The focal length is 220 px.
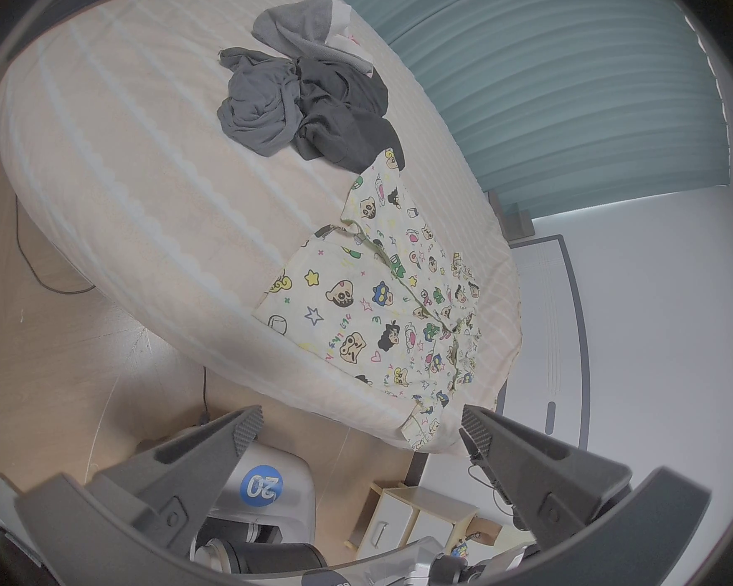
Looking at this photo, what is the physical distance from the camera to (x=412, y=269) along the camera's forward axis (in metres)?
0.473

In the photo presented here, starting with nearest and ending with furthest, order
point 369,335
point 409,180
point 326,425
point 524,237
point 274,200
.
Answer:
1. point 274,200
2. point 369,335
3. point 409,180
4. point 326,425
5. point 524,237

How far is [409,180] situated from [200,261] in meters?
0.527

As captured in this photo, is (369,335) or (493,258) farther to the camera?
(493,258)

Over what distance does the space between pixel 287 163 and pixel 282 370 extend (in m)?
0.297

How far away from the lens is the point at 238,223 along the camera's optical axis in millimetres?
227

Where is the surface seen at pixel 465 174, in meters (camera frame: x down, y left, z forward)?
(-0.640, -0.533, 1.030)

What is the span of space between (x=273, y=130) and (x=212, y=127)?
0.084 m

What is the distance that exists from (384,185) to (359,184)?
0.267ft

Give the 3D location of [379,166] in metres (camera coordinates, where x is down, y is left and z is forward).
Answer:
(-0.252, -0.026, 0.398)

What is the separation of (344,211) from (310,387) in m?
0.277

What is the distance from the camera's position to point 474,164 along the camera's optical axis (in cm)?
143.7

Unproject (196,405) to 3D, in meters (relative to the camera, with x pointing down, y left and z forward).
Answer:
(0.305, 0.466, 0.452)

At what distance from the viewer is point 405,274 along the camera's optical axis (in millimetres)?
448

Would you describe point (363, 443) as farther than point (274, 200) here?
Yes

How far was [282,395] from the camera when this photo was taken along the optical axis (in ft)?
0.963

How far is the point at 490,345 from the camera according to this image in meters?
0.780

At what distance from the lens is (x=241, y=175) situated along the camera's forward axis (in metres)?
0.234

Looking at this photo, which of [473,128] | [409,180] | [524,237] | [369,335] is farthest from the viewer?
[524,237]

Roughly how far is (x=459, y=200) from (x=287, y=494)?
3.686 feet

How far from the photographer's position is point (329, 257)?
298mm

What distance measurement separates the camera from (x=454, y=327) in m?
0.578
